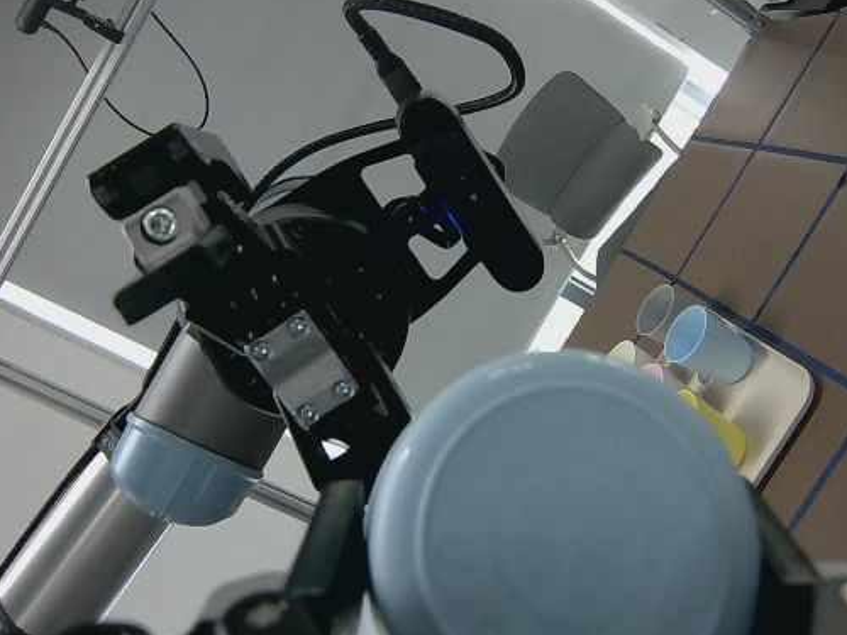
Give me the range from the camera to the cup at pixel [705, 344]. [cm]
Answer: 93.1 cm.
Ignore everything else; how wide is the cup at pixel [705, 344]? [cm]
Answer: 7.0 cm.
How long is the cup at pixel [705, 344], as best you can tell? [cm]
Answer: 10.1 cm.
